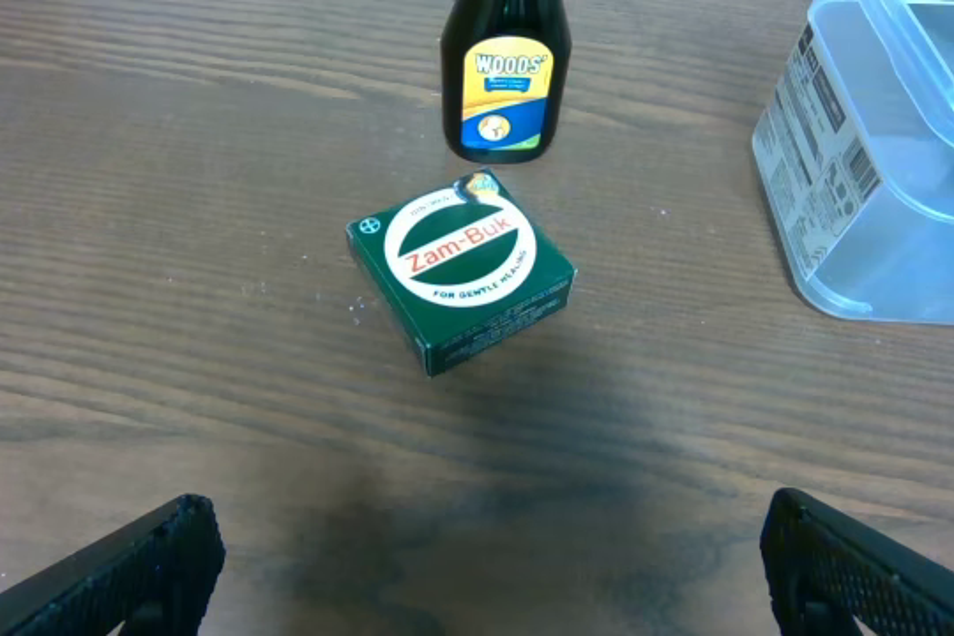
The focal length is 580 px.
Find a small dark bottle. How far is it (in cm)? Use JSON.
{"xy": [506, 37], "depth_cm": 21.9}
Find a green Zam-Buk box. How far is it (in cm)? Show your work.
Pixel: (470, 272)
Endpoints: (427, 195), (506, 336)
Span in pixels = √((506 − 427)² + (336 − 195)²) = 162 px
Physical span ≈ 6.3 cm
Depth = focal length × physical span / span in pixels = 580 × 6.3 / 162 = 22.6 cm
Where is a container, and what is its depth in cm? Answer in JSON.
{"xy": [894, 140], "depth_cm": 18.4}
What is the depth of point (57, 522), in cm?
18.4
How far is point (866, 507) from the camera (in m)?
0.194
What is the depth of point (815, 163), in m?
0.217
